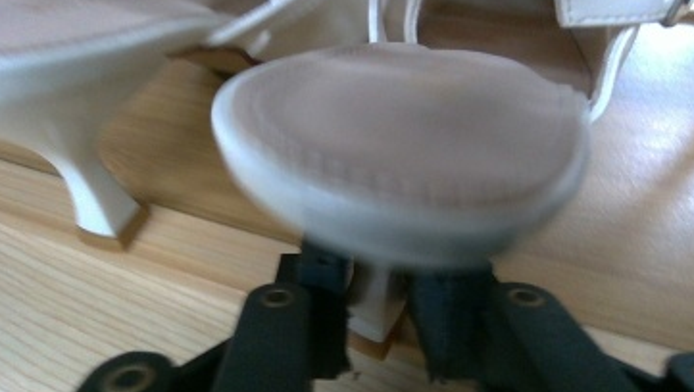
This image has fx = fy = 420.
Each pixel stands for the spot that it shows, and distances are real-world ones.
How far is point (498, 43) away from point (514, 321)?
Answer: About 168 mm.
Which has the larger depth value, point (498, 43) or point (0, 296)?
Answer: Point (498, 43).
Tell me how far into the scene point (506, 385) sits, measured from the camera.
Answer: About 62 mm.
Which of the two, point (52, 208) or point (514, 321), is further from the camera?
Answer: Point (52, 208).
Compute the depth of point (452, 10) in camera coordinates.
Answer: About 216 mm.
Can you estimate how far point (52, 208) is from point (452, 10)?
Answer: About 198 mm.
So how far away from us is point (170, 93) in this picture?
Answer: About 180 mm.
